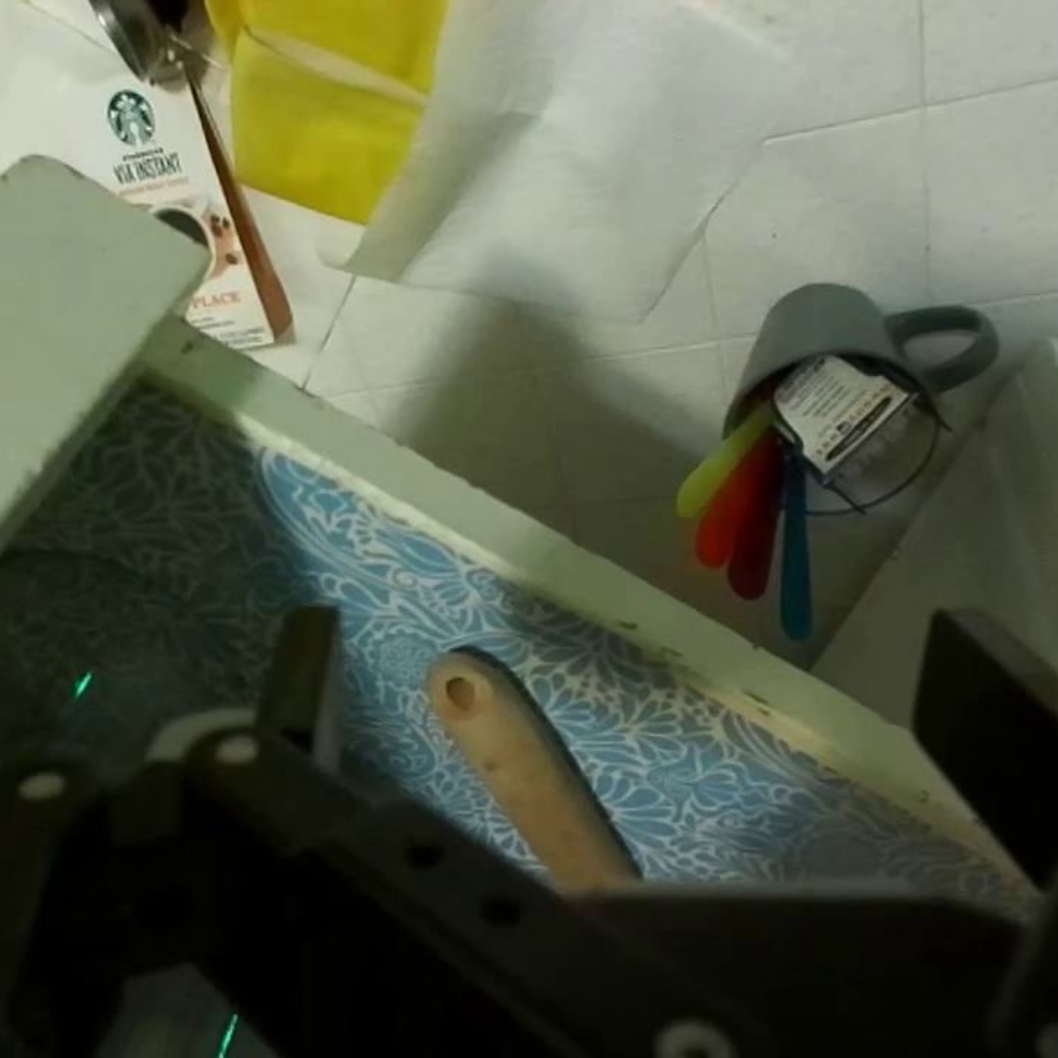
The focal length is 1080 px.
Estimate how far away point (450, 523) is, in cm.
26.2
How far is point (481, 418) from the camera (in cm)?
67.8
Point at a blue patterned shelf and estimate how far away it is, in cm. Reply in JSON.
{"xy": [416, 572], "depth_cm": 27.1}
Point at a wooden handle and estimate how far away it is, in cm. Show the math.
Position in the image: (525, 772)
Endpoints: (493, 802), (567, 748)
Apparent size = √((567 - 493)² + (802 - 748)²) = 92 px
Actual size ≈ 2.5 cm
Distance from the camera = focal length × actual size / apparent size = 1080 × 2.5 / 92 = 29.3 cm
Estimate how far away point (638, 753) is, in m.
0.297
